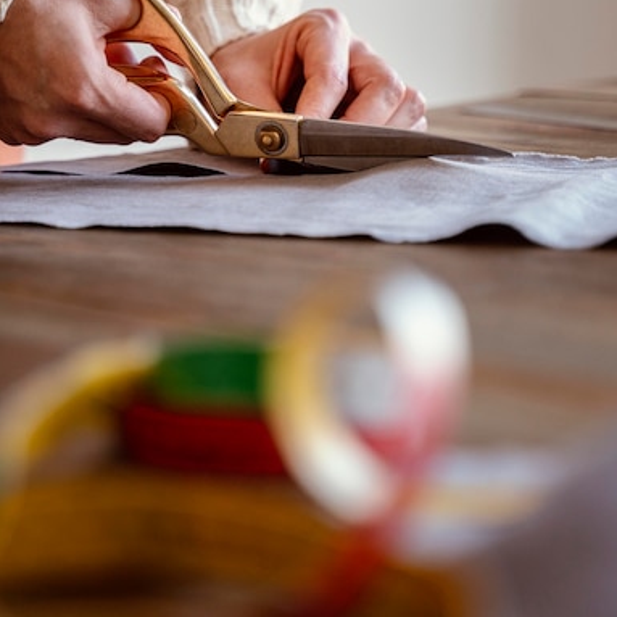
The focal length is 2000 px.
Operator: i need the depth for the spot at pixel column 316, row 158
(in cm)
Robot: Looks like 97.7 centimetres.
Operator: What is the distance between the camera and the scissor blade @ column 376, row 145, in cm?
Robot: It's 97.0 centimetres away.
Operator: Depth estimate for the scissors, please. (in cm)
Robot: That's 98.7 centimetres.
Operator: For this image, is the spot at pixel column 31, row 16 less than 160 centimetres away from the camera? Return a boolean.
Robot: True
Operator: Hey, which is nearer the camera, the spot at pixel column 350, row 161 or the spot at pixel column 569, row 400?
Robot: Looks like the spot at pixel column 569, row 400.
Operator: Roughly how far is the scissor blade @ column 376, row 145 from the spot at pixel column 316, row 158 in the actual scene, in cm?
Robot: Close to 3.0 centimetres.
